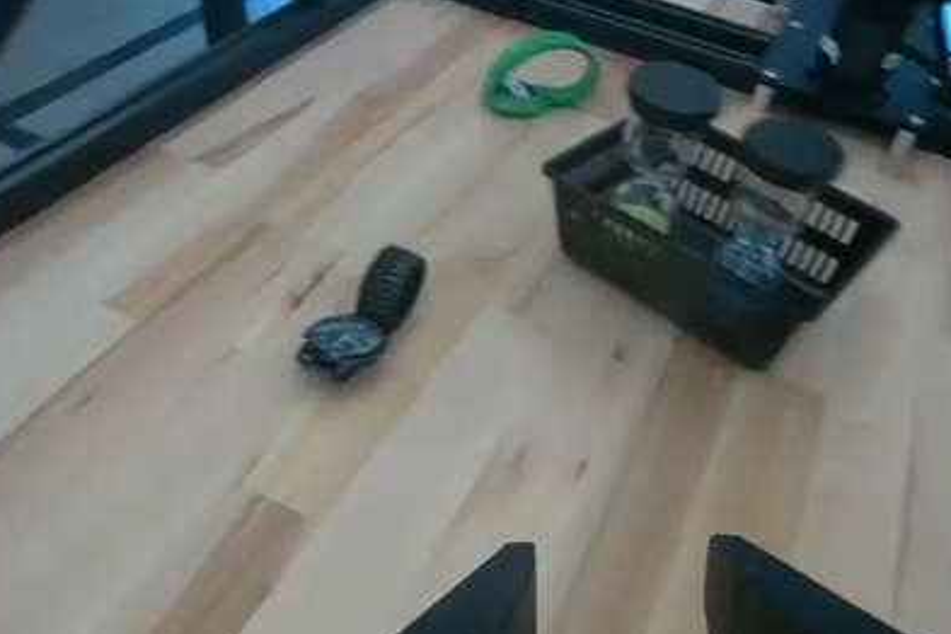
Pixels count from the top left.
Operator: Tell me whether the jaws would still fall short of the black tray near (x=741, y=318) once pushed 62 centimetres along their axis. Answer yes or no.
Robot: no
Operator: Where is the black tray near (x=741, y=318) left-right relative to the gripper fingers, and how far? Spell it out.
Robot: right: eight centimetres
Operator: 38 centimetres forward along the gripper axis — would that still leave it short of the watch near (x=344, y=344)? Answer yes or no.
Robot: no
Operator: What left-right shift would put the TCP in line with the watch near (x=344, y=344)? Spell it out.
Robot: left: ten centimetres
